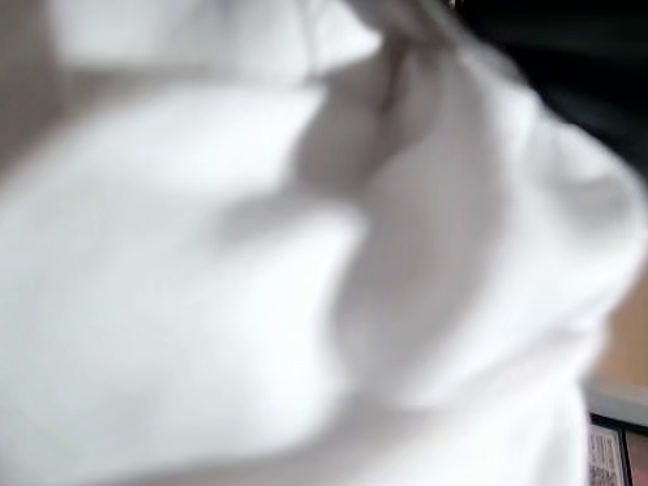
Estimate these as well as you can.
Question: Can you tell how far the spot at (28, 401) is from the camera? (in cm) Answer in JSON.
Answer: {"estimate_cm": 10.5}

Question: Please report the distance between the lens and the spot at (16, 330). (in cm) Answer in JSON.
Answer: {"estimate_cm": 10.7}

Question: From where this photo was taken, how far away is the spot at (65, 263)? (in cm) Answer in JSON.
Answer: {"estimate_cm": 11.2}

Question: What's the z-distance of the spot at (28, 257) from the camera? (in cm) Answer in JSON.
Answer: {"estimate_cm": 11.1}

